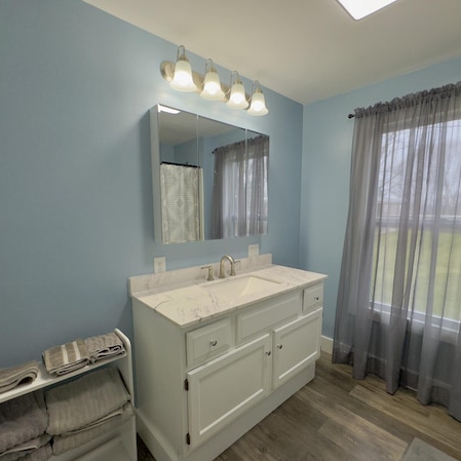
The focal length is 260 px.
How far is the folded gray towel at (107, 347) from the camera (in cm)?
128.4
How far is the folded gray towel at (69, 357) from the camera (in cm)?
119.3
